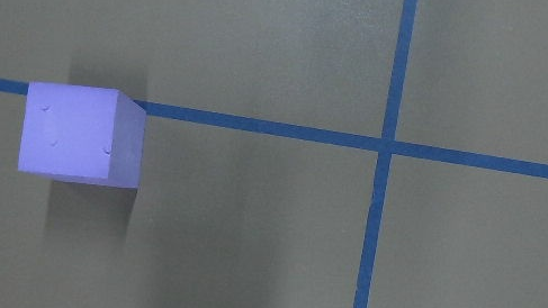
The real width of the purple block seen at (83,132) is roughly 79 millimeters.
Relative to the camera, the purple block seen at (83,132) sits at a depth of 340 millimeters.
